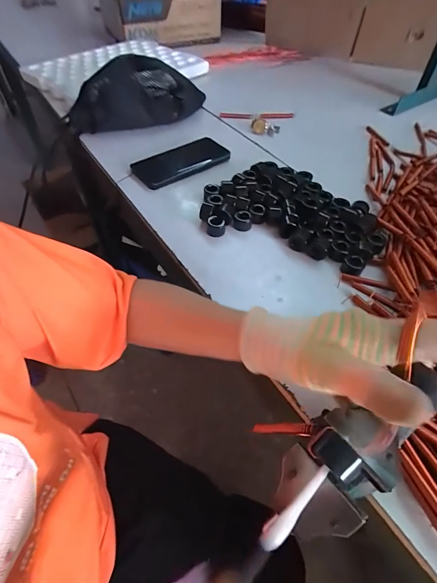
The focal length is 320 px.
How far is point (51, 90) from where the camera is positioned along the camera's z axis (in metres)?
0.748

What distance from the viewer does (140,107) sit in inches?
24.31

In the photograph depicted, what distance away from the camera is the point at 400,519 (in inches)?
9.68

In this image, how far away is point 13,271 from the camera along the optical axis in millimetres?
234

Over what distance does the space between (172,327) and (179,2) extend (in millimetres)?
1191

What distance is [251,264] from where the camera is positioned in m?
0.423

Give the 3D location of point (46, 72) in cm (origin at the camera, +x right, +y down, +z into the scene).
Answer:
(-43.5, -55.6, 79.8)

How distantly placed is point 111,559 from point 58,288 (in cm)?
29.7

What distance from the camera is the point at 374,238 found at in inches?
16.86

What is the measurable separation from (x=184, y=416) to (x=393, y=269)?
2.773 ft

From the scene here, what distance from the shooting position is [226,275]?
1.355 feet

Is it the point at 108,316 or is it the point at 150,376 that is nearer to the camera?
the point at 108,316

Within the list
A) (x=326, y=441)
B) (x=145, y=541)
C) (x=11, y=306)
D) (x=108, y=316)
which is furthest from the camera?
(x=145, y=541)

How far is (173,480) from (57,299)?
334 millimetres

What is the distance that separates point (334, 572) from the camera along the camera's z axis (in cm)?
77.4

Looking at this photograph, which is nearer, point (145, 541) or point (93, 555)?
point (93, 555)

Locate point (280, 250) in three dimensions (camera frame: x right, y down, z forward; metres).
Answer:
(0.085, -0.057, 0.436)

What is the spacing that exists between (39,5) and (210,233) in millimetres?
1762

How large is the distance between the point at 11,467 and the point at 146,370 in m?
0.899

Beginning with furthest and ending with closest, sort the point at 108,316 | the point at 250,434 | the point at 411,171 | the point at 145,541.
1. the point at 250,434
2. the point at 411,171
3. the point at 145,541
4. the point at 108,316

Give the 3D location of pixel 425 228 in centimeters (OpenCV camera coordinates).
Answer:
(27.0, -8.2, 41.7)

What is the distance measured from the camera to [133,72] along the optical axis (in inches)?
25.17

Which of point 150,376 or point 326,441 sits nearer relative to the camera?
point 326,441
